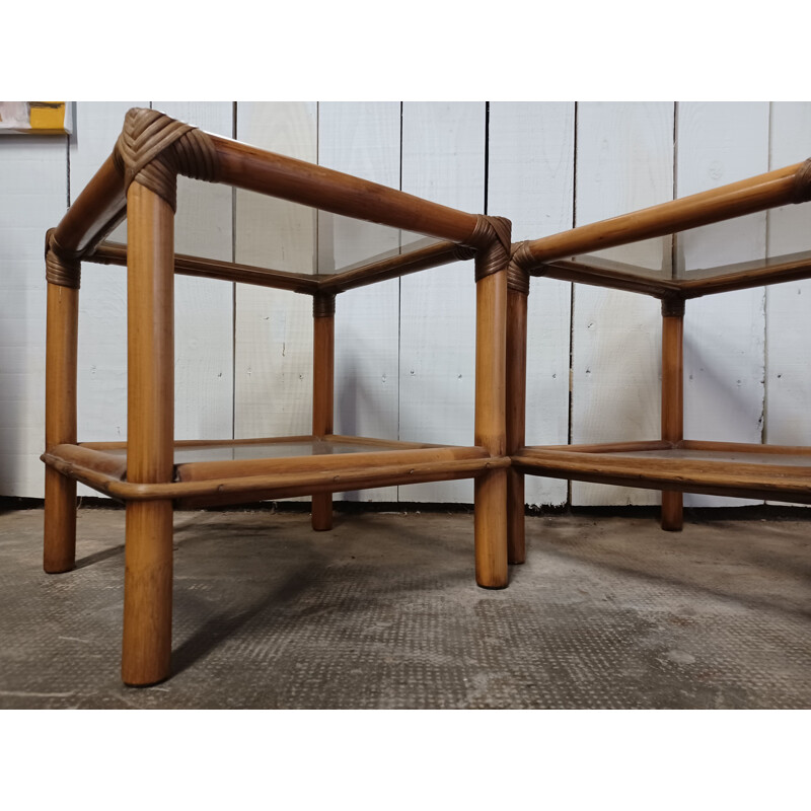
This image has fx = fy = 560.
Q: Which of the table leg at column 150, row 441 and point column 581, row 462 is at the front, depth-wise? Reply in plain English.
A: The table leg at column 150, row 441 is the nearer one.
Q: What's the camera depth reading for the rattan corner wrap at column 162, row 152? Reply in plain English.
A: About 42.9 cm from the camera.
Q: Quick one: depth of point column 179, row 484? Reply in plain English.
A: The camera is 44.2 cm from point column 179, row 484.
Q: what depth is point column 798, row 190 at
Reply in plain English.
A: 47.4 cm or so.
Q: In the actual world, point column 179, row 484 is how far from the table leg at column 150, row 441? Reply in plain English.
A: Just about 4.0 cm.
